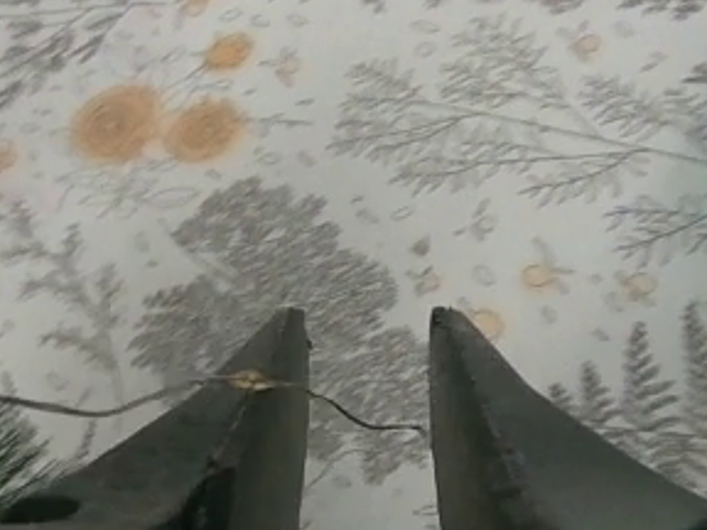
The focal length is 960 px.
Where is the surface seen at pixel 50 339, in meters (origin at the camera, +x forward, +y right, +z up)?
(0.357, -0.111, -0.027)

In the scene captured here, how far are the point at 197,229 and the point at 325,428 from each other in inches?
3.73

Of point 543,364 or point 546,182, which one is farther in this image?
point 546,182

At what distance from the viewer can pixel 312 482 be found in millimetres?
308

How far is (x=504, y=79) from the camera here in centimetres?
35.7

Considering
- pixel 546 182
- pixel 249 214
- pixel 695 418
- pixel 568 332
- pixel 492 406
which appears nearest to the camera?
pixel 492 406

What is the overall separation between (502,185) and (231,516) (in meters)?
0.273

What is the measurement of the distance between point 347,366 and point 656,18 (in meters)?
0.173

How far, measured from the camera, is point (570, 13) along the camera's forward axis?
0.362 m

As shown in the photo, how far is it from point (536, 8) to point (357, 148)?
9.0 centimetres

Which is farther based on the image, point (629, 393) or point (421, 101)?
point (421, 101)

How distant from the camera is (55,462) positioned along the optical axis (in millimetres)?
334

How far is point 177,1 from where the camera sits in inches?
16.46

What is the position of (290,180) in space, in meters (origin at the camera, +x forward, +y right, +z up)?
(0.361, -0.023, 0.032)

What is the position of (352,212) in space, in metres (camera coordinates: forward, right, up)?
(0.348, 0.000, 0.019)

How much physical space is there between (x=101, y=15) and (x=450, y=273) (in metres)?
0.210

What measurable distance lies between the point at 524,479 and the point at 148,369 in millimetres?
272

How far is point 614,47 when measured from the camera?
35.0cm

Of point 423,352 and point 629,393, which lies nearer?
point 629,393

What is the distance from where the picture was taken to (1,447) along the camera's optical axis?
0.342 metres

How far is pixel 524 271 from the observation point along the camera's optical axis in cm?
32.1

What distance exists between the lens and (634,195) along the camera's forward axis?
32.3cm

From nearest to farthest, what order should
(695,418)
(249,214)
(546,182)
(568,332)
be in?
(695,418) → (568,332) → (546,182) → (249,214)
